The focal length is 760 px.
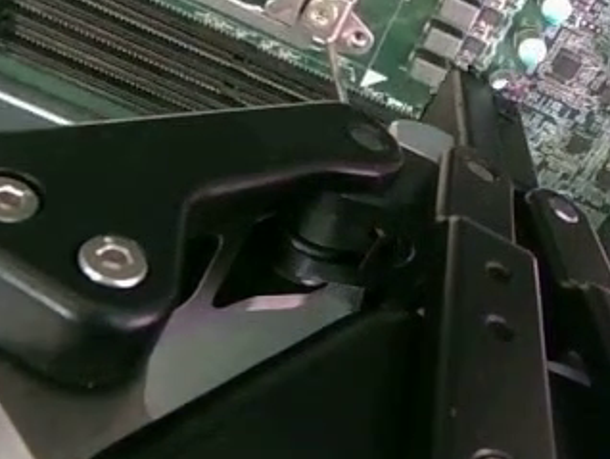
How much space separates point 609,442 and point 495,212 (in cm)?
3.8

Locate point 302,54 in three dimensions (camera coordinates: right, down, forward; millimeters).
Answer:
(-1, -52, 226)

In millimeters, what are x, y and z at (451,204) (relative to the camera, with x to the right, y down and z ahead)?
(20, -3, 104)

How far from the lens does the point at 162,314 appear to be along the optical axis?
0.074m

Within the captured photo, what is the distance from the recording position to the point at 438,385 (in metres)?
0.072

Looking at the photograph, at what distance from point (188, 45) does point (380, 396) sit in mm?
174

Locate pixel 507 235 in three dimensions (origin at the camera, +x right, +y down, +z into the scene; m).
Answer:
(0.028, 0.001, 0.104)

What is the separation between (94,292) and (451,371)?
0.110 feet

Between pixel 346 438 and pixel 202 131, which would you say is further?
pixel 202 131

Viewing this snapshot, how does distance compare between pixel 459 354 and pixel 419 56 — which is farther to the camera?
pixel 419 56

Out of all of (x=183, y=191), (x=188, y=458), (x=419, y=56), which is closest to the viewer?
(x=188, y=458)

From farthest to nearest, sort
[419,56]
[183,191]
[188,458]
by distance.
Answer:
1. [419,56]
2. [183,191]
3. [188,458]

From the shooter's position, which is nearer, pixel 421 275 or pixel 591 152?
pixel 421 275

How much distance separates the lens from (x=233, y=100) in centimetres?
23.9

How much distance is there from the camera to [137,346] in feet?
0.243

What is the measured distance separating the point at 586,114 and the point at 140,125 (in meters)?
0.165

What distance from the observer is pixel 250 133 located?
0.101 m

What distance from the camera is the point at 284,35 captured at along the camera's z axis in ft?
0.732

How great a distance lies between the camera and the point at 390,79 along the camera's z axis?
0.740ft

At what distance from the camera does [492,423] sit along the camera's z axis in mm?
69

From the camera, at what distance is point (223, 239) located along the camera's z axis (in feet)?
0.328

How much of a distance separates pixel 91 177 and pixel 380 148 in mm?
44
